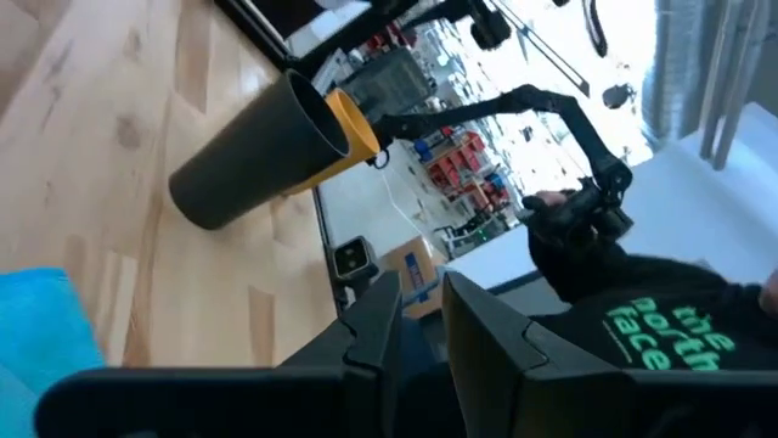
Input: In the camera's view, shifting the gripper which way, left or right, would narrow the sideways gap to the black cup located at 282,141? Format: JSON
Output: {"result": "left"}
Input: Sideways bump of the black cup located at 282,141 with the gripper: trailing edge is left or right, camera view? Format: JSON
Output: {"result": "right"}
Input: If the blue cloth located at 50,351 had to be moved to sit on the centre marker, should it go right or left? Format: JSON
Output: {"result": "right"}
